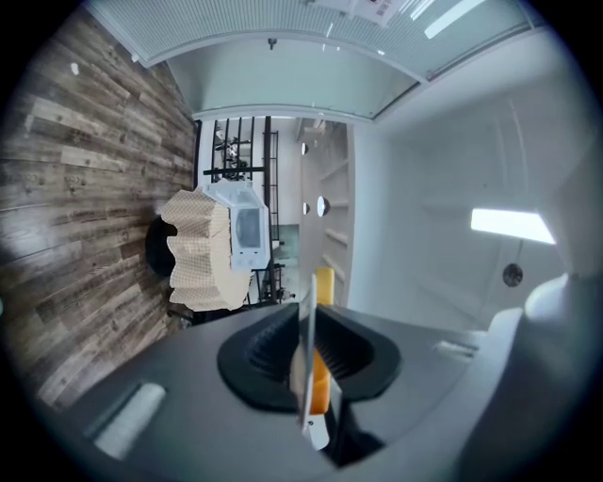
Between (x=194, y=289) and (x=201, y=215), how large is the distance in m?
0.416

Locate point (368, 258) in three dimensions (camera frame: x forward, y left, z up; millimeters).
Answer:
(2059, -1011, -315)

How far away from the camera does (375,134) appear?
66.32 inches

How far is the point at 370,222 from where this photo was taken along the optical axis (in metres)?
1.942

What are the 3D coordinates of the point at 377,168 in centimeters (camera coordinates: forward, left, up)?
(179.5, -106.8, 99.6)

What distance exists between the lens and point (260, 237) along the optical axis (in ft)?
3.146

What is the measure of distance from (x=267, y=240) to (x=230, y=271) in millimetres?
324

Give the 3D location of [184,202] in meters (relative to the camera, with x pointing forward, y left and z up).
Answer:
(0.684, 0.701, 0.208)

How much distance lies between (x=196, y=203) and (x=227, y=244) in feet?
1.018

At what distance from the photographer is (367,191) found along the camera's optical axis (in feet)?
6.041

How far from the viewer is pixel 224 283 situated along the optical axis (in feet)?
2.551

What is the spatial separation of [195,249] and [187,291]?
11.09 inches

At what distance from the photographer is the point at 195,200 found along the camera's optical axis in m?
0.702

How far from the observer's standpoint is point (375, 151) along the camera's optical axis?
1738 mm

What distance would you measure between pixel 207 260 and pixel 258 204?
46.1cm

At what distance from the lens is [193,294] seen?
671 mm

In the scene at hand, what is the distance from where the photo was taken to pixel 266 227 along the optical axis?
94.6 centimetres
